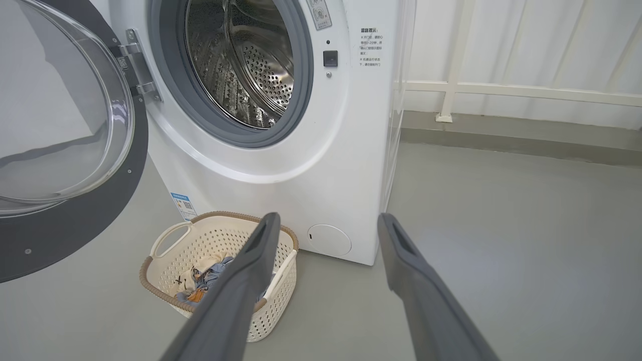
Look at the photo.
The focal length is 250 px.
The white railing located at (501, 90) is at a depth of 93.2 cm.
Of the spot at (568, 147) and the spot at (154, 298), the one sitting further away is the spot at (568, 147).
In this photo, of the spot at (300, 74) and the spot at (269, 204), the one closer to the camera is the spot at (300, 74).
From where the picture was taken, the spot at (70, 97) is about 39.6 cm away.
